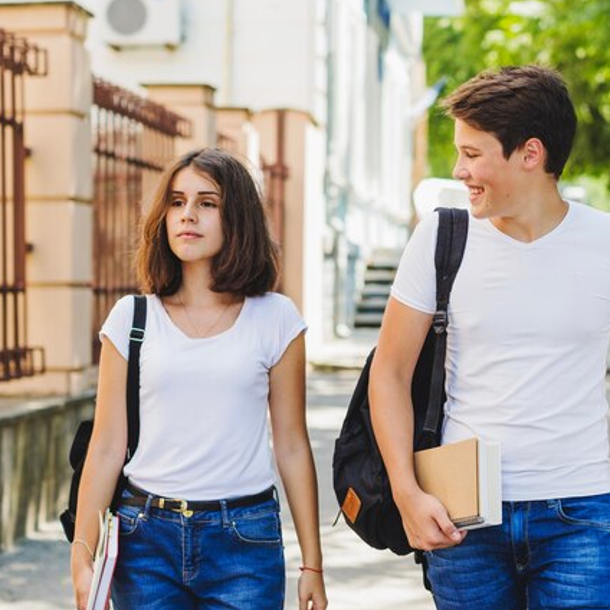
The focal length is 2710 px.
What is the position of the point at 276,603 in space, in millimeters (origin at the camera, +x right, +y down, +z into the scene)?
(-58, 618, 5595)

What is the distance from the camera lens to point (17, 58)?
45.7ft

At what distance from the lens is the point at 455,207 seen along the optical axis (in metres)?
5.68

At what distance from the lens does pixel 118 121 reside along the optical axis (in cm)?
1643

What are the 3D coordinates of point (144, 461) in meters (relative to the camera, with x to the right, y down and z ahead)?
(-0.33, 0.32, 5.61)

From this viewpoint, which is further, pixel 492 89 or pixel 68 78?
pixel 68 78

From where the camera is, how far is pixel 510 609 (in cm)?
557

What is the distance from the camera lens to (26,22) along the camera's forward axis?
1458cm

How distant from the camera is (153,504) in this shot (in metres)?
5.55

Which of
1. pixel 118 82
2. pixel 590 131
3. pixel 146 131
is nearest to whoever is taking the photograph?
pixel 146 131

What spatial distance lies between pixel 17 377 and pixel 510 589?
344 inches

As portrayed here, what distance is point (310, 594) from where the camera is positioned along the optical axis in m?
5.73

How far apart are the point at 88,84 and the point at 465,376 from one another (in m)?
9.66

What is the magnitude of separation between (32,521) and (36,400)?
0.98m

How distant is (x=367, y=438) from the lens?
5735 mm

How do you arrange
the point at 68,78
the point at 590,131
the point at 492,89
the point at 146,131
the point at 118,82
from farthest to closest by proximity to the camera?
1. the point at 590,131
2. the point at 118,82
3. the point at 146,131
4. the point at 68,78
5. the point at 492,89

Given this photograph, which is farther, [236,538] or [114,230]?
[114,230]

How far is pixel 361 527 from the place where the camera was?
5.66 m

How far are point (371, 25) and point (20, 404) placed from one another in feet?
91.4

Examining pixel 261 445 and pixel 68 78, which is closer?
pixel 261 445

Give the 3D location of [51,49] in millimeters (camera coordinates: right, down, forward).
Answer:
(-1349, -1357, 14386)

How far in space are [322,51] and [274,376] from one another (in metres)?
25.3

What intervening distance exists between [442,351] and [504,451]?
26 centimetres
